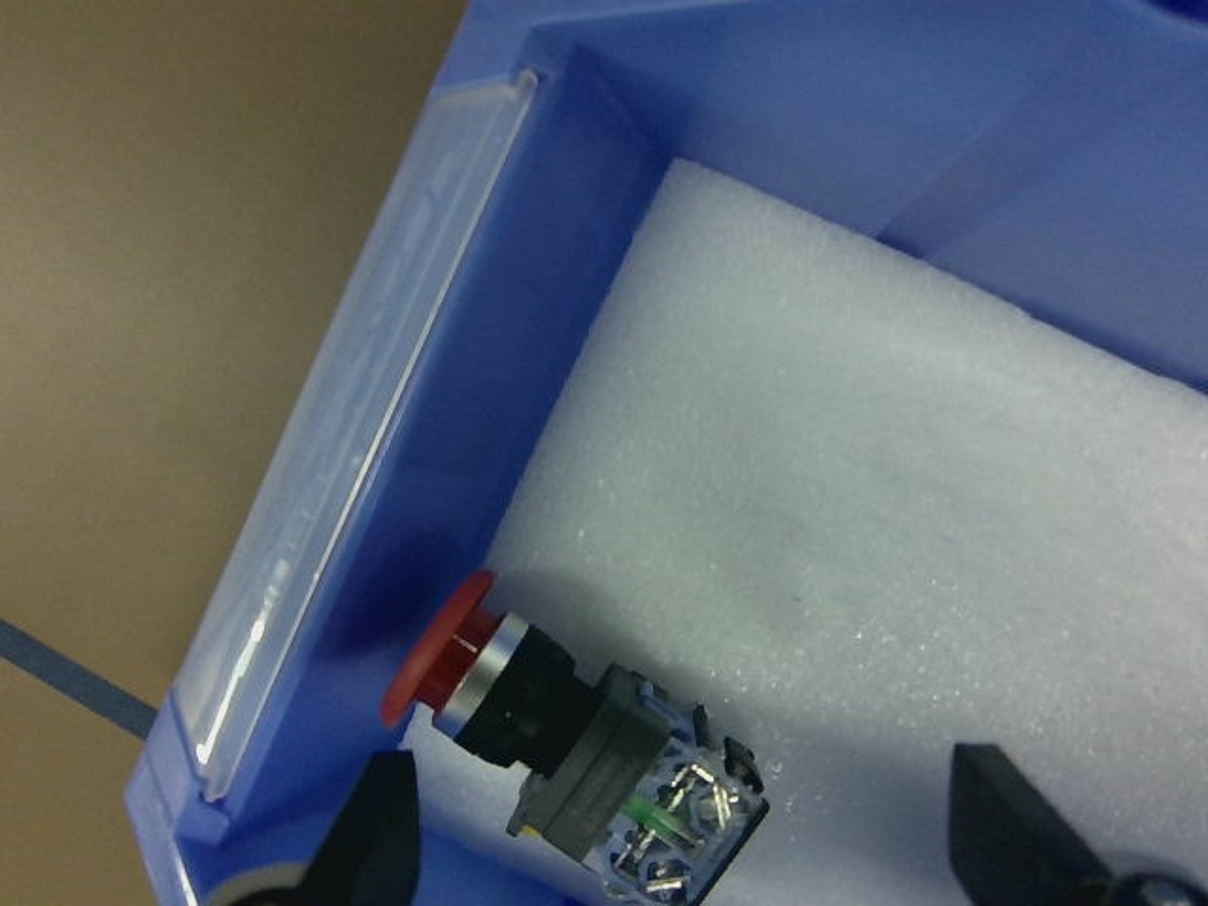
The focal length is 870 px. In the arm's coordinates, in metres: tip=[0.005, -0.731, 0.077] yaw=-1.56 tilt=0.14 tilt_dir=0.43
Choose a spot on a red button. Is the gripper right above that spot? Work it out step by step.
Red button: at (565, 746)
Where the gripper would land: (676, 734)
Offset right in the picture ≈ -0.023 m
Offset up in the picture ≈ -0.003 m
Picture right, in the arm's axes = (cos(yaw), sin(yaw)) = (cos(-1.56), sin(-1.56)) = (0.011, -1.000)
Picture up, in the arm's axes = (-sin(yaw), cos(yaw)) = (1.000, 0.011)
Move = offset right × picture right + offset up × picture up = -0.023 × (0.011, -1.000) + (-0.003) × (1.000, 0.011) = (-0.003, 0.023) m
New position = tip + move = (0.005, -0.731) + (-0.003, 0.023) = (0.002, -0.708) m
Length of the move = √((-0.003)² + 0.023²) = 0.023 m
Lined up (within 0.02 m)? 0.023 ≥ 0.02, so no
